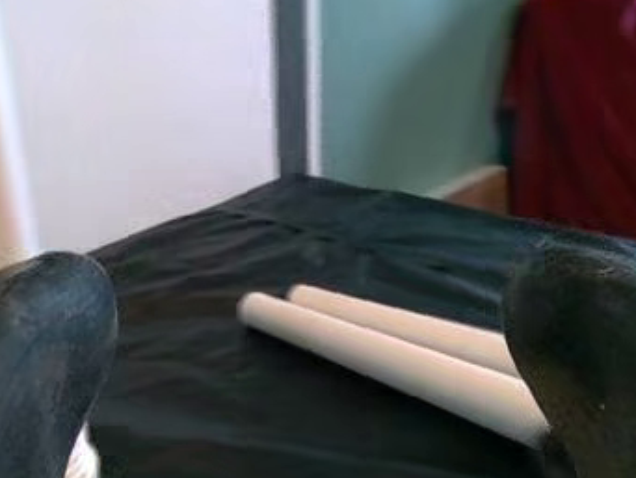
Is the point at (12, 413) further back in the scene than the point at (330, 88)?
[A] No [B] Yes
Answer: A
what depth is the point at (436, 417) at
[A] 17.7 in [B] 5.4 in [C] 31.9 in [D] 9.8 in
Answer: A
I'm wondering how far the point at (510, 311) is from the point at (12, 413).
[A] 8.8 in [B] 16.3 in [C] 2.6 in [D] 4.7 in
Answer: C
